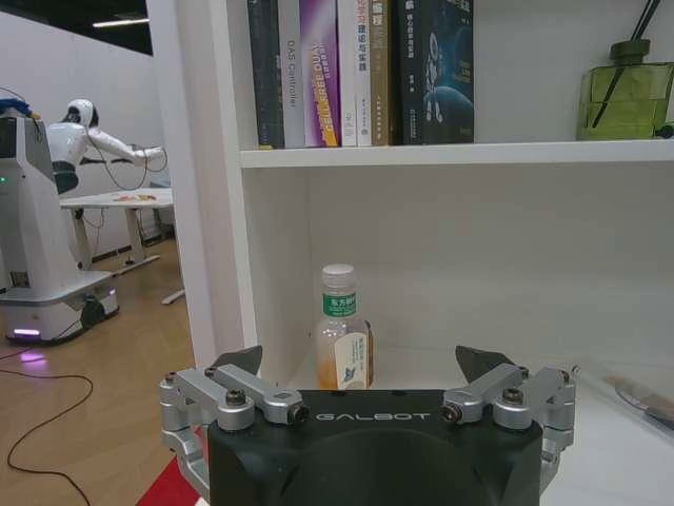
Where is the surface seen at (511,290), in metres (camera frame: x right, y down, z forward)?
(0.274, 0.051, 0.658)

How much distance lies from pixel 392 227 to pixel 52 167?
252.0cm

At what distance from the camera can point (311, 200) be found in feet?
2.276

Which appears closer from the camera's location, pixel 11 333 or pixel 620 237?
pixel 620 237

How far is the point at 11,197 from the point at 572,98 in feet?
8.914

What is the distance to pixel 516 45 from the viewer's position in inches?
22.20

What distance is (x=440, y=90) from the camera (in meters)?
0.485

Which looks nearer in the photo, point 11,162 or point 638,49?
point 638,49

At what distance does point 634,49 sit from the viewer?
0.507 meters

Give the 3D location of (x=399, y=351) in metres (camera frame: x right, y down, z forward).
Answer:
(0.104, 0.160, 0.711)

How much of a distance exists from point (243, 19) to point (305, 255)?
35.4 centimetres

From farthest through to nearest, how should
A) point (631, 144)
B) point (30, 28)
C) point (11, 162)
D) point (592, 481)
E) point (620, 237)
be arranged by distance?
1. point (30, 28)
2. point (11, 162)
3. point (620, 237)
4. point (592, 481)
5. point (631, 144)

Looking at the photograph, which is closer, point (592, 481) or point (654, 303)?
point (592, 481)

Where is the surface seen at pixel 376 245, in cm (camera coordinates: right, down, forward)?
(6.2, -2.2, 69.1)

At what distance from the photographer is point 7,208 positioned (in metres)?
2.273

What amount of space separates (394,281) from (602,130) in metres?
0.366

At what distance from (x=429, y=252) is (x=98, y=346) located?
7.931ft

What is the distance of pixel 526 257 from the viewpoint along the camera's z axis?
2.097ft

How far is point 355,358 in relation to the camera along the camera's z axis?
50.9cm

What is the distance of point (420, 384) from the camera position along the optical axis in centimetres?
60.6

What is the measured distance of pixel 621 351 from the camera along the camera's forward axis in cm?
64.0

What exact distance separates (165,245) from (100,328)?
88.73 inches

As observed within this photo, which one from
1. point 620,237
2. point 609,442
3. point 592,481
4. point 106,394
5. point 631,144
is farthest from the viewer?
point 106,394
